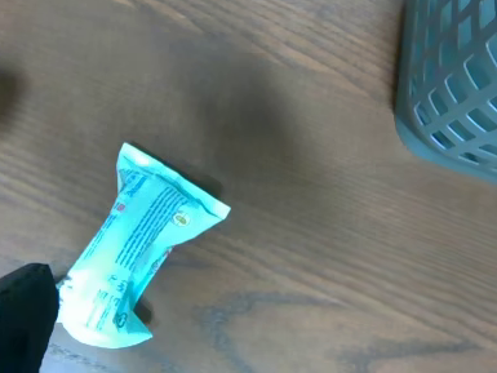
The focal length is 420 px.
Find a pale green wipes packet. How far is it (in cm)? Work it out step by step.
Position in the image: (164, 211)
Edges: (76, 339), (178, 174)
Apparent size = √((178 - 76)² + (339 - 174)²) = 194 px
Physical size ≈ 11.3 cm
Depth = focal length · physical size / apparent size = 420 · 11.3 / 194 = 24.5 cm
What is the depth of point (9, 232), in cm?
26.9
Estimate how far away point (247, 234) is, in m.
0.31
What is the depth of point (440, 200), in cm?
35.9
